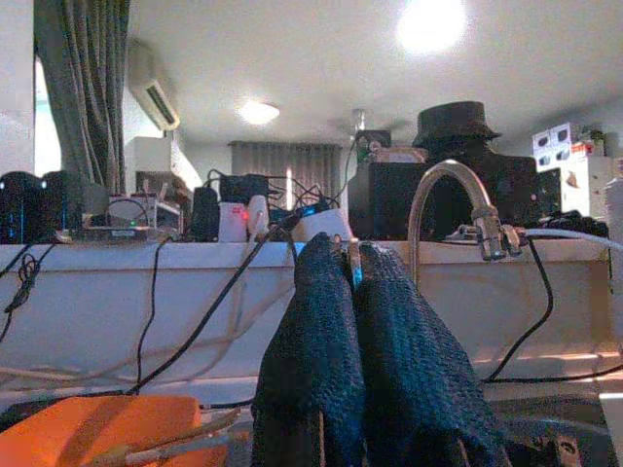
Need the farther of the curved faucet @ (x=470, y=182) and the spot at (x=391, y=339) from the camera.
The curved faucet @ (x=470, y=182)

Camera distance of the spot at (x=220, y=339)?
Roughly 54.8 centimetres

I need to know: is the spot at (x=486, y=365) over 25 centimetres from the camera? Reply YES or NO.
YES

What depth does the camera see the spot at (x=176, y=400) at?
Roughly 43.3 centimetres

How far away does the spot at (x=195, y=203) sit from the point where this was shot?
Roughly 60.7 centimetres

